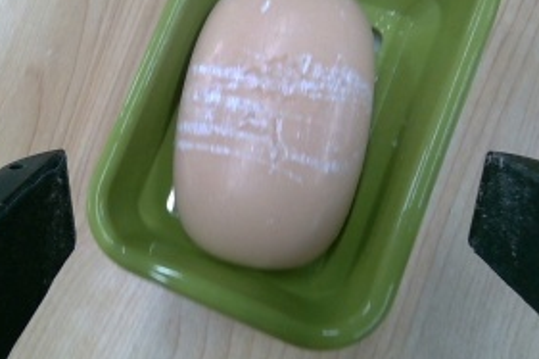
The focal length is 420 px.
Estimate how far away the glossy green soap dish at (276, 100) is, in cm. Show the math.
Real span ≈ 9.2 cm
Endpoints: (146, 54), (441, 159)
Span in the image = sqrt((441 - 146)^2 + (159 - 54)^2) = 313 px
Distance = focal length * real span / span in the image = 420 * 9.2 / 313 = 12.3 cm
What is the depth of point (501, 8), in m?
0.149
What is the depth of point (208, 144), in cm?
12.4
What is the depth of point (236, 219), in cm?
12.2
